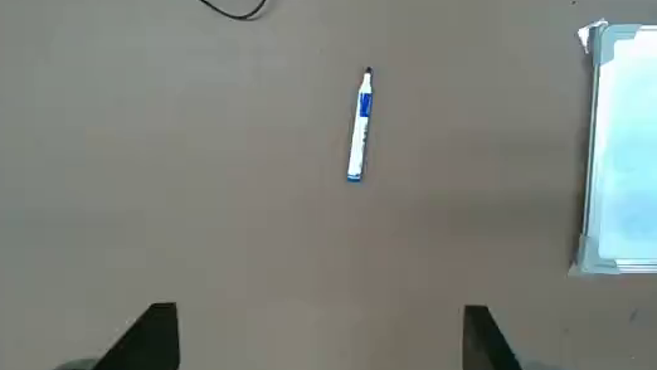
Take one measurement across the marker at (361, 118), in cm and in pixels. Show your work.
True size: about 13.8 cm
Endpoints: (353, 182), (368, 67)
Apparent size = sqrt((368 - 353)^2 + (182 - 67)^2) = 116 px
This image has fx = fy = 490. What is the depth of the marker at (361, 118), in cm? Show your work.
Distance from the camera = focal length * true size / apparent size = 490 * 13.8 / 116 = 58.3 cm
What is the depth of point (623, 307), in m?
0.608
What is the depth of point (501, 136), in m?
0.588
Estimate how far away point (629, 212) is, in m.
0.582
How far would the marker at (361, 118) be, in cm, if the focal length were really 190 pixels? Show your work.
Distance from the camera = focal length * true size / apparent size = 190 * 13.8 / 116 = 22.6 cm
